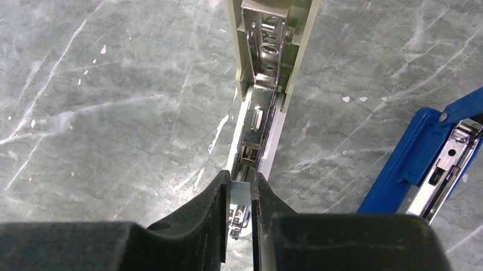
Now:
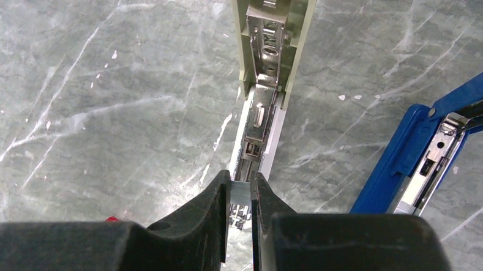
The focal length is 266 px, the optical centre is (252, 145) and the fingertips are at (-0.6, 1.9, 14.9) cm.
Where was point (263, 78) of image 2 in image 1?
[262, 78]
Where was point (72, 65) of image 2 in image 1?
[58, 59]
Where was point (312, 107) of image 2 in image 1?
[314, 109]
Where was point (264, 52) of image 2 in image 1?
[263, 50]
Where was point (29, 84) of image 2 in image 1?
[12, 79]
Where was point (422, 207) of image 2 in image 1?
[430, 219]
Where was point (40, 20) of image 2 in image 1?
[23, 11]
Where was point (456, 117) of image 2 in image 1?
[470, 123]
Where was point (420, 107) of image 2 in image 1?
[429, 111]
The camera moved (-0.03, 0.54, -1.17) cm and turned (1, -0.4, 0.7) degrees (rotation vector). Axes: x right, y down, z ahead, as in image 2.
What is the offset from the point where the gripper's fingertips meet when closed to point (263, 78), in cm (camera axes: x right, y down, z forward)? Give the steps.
In image 1: (262, 78)
Lens distortion: small
Corrected for the turn = (262, 78) rotated by (-1, 0.4, -0.7) degrees = (263, 83)
Parallax in y = 83 - 78 = 5 px, too small to triangulate
Depth by eye ≈ 14.1 cm
Right of the camera = (x - centre x) · depth / focal length = (263 - 252) · 14.1 / 266 = 0.6 cm
Down from the camera = (y - centre y) · depth / focal length = (78 - 145) · 14.1 / 266 = -3.6 cm
Offset = (right, down, depth) - fingertips = (0.6, -3.6, 14.1) - (-0.6, 1.9, 14.9) = (1.2, -5.5, -0.8) cm
Between the fingers? no
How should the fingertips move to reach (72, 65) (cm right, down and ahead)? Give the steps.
In image 1: (58, 59)
Lens distortion: small
Corrected for the turn = (58, 59) rotated by (-1, 0.4, -0.7) degrees = (61, 67)
Parallax in x = 61 - 72 = -11 px
Pixels from centre = 61 - 252 = -191 px
Depth = (focal length · move right - pixels from centre · move ahead) / parallax = (266 · (-0.03) - (-191) · (-1.17)) / (-11) = (-7.98 - 223.47) / (-11) = -231.45 / (-11) = 21.0 cm
Right of the camera = (x - centre x) · depth / focal length = (72 - 252) · 21.0 / 266 = -14.2 cm
Down from the camera = (y - centre y) · depth / focal length = (65 - 145) · 21.0 / 266 = -6.3 cm
Offset = (right, down, depth) - fingertips = (-14.2, -6.3, 21.0) - (-0.6, 1.9, 14.9) = (-13.6, -8.2, 6.1) cm
Between the fingers? no
